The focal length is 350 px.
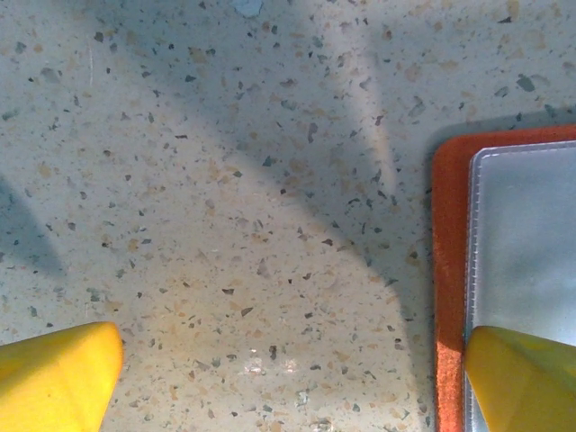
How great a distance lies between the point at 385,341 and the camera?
0.098m

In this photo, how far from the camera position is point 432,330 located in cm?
9.7

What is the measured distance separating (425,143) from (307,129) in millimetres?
31

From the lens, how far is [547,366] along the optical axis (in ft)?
0.220

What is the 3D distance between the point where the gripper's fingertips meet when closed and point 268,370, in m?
0.015

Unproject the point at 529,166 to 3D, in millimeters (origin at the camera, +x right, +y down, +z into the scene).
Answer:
(61, -13, 88)

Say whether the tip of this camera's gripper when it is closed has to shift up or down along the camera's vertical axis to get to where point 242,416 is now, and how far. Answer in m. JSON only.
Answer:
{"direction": "down", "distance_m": 0.025}

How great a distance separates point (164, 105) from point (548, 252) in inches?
4.24

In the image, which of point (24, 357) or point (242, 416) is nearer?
point (24, 357)

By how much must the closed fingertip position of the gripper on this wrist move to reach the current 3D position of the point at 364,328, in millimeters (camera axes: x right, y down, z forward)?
(20, -3, 5)

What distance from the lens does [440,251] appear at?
9.3 cm

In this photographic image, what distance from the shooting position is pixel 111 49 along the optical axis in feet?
0.299

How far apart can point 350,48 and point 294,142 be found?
2.7 cm

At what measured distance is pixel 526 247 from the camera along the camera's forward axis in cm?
9.1

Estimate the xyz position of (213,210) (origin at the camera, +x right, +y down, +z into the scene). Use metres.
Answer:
(-0.020, -0.001, 0.095)

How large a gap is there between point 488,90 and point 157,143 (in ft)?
0.284

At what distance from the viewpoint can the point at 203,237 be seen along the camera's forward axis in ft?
0.317

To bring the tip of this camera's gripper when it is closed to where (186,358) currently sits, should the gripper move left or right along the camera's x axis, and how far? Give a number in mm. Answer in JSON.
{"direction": "left", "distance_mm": 31}

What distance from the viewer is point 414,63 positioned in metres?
0.088

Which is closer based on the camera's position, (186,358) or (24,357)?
(24,357)

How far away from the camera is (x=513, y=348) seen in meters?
0.076

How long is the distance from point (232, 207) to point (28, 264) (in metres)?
0.063

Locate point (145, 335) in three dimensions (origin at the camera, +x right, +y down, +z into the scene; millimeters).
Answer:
(-42, 35, 101)

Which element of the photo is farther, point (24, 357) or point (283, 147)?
point (283, 147)

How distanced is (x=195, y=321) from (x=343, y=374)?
0.045m
